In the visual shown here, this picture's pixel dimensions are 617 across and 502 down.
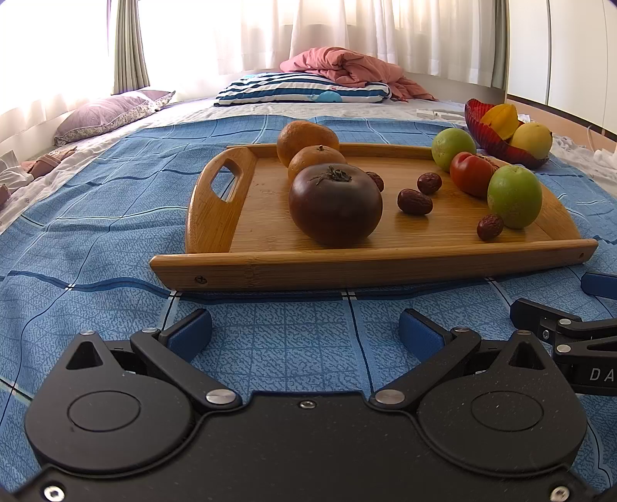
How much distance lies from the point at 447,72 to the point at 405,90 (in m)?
0.445

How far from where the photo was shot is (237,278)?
160 mm

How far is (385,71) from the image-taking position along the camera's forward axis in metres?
1.108

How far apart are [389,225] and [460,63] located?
1.781 meters

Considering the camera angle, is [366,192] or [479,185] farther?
[479,185]

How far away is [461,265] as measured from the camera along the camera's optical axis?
0.540 feet

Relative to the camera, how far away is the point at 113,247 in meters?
0.197

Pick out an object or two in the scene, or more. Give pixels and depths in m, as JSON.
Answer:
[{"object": "striped pillow", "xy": [300, 91], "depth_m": 0.975}, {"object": "red tomato", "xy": [471, 173], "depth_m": 0.256}, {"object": "dark tomato", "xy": [334, 205], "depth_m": 0.175}, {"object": "purple pillow", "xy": [112, 114], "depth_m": 0.903}, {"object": "red bowl", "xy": [497, 145], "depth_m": 0.432}, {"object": "blue bedspread", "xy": [96, 232], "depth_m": 0.230}]

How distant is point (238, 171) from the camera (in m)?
0.294

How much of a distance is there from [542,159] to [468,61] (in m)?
1.438

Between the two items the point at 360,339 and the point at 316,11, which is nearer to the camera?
the point at 360,339

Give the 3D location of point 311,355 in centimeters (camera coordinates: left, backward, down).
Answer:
(-0.2, -13.0, 5.3)

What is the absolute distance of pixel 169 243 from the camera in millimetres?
202

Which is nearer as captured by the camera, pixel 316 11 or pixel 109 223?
pixel 109 223

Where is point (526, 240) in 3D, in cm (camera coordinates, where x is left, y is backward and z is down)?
(-19.6, -20.4, -0.2)

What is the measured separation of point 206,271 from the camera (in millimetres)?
156

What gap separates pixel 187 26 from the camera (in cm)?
116.4

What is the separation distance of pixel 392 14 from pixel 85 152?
5.283 feet
